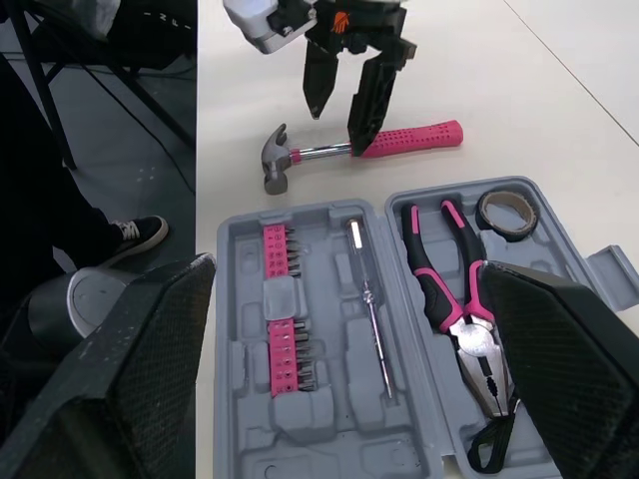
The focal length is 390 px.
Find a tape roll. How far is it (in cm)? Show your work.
Pixel: (526, 209)
Opposite edges: (478, 200), (535, 226)
Size in pixels = sqrt((535 - 478)**2 + (226 - 200)**2) = 63 px
Real size ~ 4.3 cm
Depth = focal length * real size / size in pixels = 390 * 4.3 / 63 = 26.6 cm
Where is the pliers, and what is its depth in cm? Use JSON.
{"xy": [469, 324], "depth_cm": 24.0}
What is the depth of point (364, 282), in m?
0.268
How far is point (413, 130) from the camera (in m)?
0.347
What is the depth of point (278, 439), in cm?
22.2
